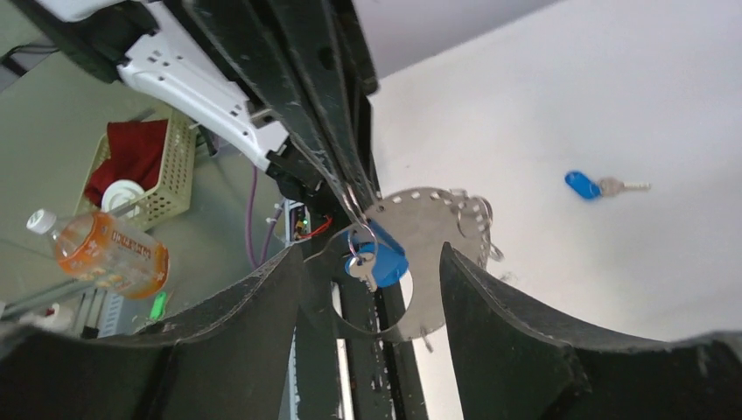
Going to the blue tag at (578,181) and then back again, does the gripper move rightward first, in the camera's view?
yes
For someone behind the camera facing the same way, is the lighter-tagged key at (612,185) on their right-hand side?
yes
